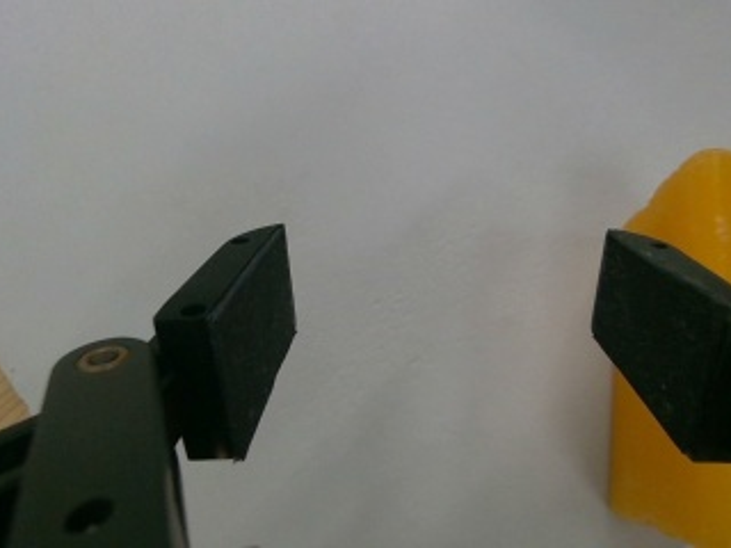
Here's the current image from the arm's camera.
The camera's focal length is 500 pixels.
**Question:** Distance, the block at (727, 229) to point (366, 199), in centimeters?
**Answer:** 13.2 centimeters.

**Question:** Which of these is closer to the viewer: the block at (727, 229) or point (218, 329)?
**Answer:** Point (218, 329).

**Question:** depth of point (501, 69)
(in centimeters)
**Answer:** 22.8 centimeters.

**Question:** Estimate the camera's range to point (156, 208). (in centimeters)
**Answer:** 21.8 centimeters.

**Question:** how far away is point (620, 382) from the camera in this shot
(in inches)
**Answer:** 6.7 inches.

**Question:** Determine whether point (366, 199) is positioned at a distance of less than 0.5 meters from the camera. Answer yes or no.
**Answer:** Yes.

